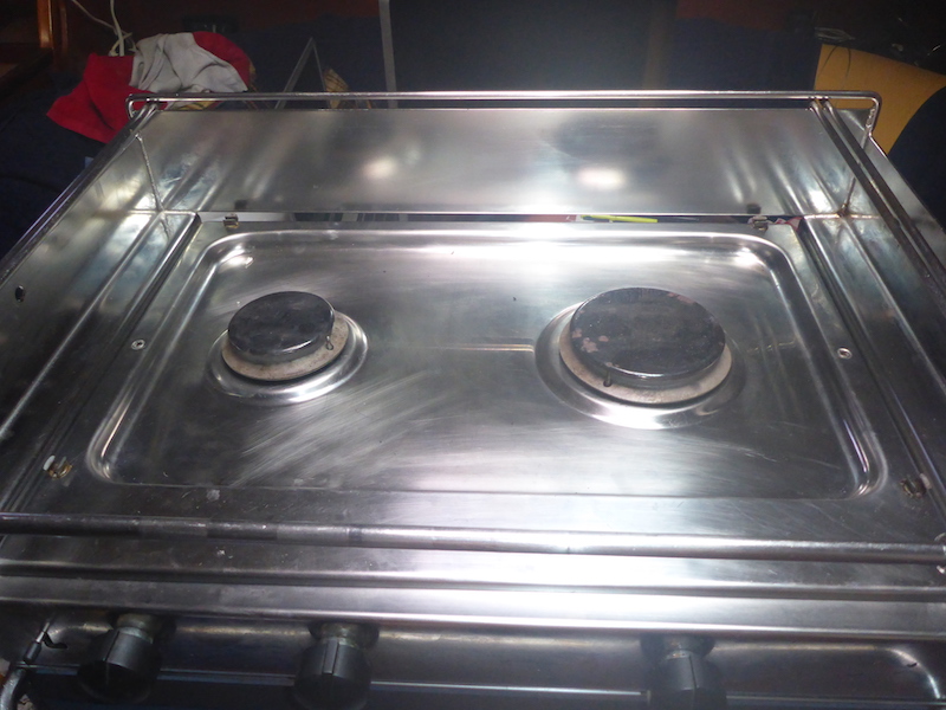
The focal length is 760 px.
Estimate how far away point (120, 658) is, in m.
0.333
